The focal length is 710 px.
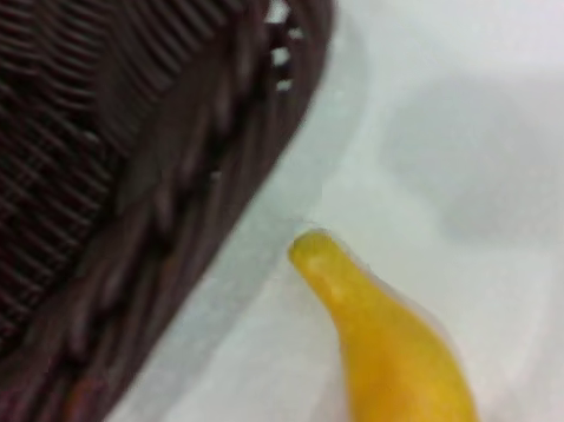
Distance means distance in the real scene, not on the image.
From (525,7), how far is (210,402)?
0.156 m

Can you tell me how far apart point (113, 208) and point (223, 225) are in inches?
3.88

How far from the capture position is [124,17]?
0.540 ft

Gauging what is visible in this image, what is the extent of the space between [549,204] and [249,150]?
133mm

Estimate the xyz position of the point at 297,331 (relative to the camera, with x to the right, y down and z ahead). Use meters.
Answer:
(0.005, 0.035, 0.208)

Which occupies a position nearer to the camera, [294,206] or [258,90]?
[258,90]

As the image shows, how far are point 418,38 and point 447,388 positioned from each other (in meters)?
0.108

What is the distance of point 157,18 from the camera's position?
0.507 feet

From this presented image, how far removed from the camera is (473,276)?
21.4cm

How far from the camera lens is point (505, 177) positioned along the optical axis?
22.0 cm

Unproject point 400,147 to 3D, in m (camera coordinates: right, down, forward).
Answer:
(0.036, -0.019, 0.219)

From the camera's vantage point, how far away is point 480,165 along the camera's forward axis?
22.0cm

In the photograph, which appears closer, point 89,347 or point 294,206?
point 89,347

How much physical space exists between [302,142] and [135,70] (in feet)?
0.202

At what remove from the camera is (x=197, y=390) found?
0.203 m

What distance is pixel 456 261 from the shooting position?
0.215 m

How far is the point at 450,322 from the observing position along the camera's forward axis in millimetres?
211

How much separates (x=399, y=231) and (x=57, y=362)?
0.129 metres

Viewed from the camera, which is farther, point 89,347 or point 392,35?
point 392,35

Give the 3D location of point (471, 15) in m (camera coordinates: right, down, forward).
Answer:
(0.059, -0.061, 0.228)

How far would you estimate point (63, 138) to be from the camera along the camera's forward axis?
208mm
